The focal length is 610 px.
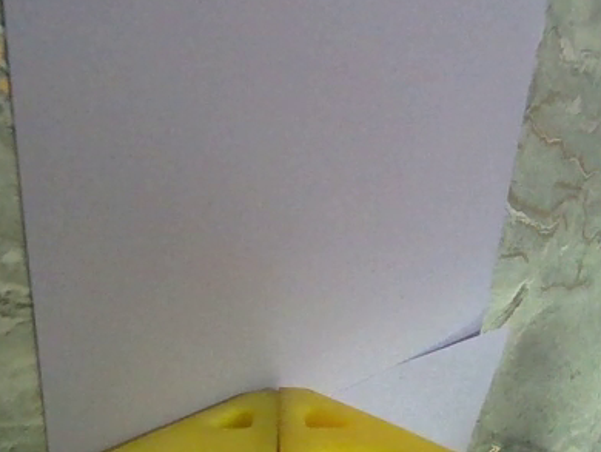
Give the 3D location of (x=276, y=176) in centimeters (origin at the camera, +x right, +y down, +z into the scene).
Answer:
(-0.3, -0.7, 8.1)

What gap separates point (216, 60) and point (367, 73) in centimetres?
2.9

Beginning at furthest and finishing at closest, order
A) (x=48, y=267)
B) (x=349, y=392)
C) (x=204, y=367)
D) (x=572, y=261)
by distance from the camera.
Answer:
(x=572, y=261), (x=349, y=392), (x=204, y=367), (x=48, y=267)

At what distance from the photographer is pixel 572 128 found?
159 mm

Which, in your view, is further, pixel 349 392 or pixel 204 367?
pixel 349 392

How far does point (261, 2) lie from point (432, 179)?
2.12 inches

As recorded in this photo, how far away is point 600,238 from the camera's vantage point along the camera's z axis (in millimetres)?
205

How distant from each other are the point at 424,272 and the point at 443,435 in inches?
2.09

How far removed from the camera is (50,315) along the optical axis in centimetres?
6.2

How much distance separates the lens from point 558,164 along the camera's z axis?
0.158 m

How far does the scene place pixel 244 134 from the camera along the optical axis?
2.94 inches

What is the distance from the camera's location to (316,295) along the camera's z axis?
0.313 ft

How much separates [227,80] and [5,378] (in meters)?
0.040

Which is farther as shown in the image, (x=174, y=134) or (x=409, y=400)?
(x=409, y=400)

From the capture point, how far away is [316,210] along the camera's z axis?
0.089 metres

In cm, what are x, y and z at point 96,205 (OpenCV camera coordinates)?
(-2.1, -0.2, 6.2)

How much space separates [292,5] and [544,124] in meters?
0.091

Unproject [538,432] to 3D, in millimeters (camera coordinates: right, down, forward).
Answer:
(81, 71, 215)

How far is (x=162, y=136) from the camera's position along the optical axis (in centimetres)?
6.6

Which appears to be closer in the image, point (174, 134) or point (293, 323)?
point (174, 134)

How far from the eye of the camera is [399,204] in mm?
106

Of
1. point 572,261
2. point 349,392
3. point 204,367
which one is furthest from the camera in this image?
point 572,261

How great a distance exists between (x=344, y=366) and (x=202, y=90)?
0.193 ft
